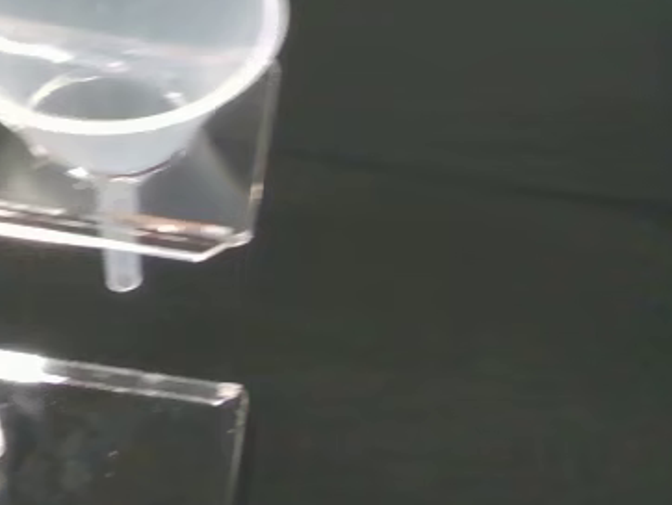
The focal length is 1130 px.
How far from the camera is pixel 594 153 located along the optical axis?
619mm

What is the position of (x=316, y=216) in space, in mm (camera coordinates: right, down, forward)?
(-10, -18, 560)

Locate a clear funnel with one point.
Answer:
(97, 26)

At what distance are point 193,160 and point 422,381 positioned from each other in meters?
0.227

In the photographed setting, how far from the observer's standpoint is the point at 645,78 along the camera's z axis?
0.670 meters

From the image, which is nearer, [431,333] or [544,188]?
[431,333]

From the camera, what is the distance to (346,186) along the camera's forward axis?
0.577m

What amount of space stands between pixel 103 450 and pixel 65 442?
1.5 centimetres

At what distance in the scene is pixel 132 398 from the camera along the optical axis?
470 mm

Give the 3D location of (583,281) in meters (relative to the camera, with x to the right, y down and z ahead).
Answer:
(0.119, 0.014, 0.552)

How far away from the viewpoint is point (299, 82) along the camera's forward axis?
62.9 centimetres

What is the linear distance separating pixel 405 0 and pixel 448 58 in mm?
57

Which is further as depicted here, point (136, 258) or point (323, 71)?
point (323, 71)

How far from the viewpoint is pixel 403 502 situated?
17.93 inches

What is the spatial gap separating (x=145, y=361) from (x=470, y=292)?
0.157 metres

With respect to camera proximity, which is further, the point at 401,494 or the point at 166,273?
the point at 166,273

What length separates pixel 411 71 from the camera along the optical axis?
2.126ft

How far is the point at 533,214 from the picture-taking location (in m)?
0.580
